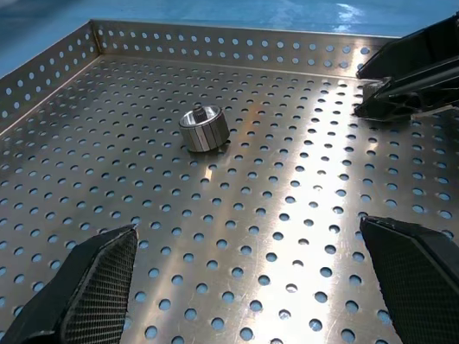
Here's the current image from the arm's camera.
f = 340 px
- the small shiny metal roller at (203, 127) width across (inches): 1.3
